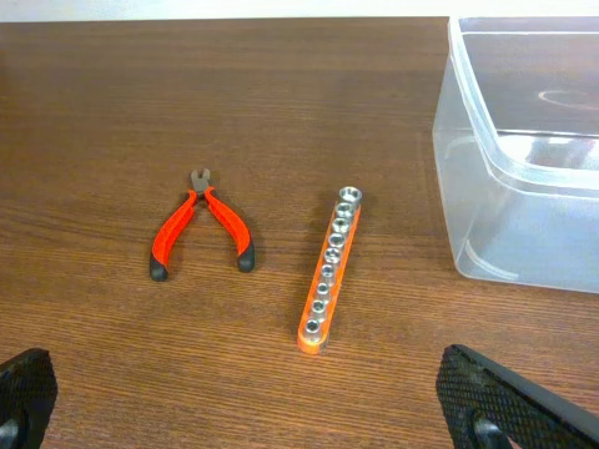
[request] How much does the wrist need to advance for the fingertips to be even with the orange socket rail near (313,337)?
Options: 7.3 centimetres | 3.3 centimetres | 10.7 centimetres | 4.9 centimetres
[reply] 10.7 centimetres
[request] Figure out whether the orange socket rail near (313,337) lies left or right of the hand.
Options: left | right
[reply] right
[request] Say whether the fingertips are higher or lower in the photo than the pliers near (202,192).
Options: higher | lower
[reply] lower
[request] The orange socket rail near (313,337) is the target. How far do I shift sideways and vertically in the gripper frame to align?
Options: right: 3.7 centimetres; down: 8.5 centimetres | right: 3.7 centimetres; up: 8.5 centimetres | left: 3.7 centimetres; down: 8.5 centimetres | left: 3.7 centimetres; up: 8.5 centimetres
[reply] right: 3.7 centimetres; down: 8.5 centimetres
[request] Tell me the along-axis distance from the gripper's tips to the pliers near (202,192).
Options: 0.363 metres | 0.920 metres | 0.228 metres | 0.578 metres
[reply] 0.228 metres
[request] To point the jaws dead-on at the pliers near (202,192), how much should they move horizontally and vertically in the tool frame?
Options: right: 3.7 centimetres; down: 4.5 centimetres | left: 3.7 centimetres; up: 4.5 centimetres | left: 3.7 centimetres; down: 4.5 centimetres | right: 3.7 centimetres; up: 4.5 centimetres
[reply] left: 3.7 centimetres; down: 4.5 centimetres
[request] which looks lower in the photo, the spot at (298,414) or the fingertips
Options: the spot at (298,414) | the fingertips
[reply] the spot at (298,414)
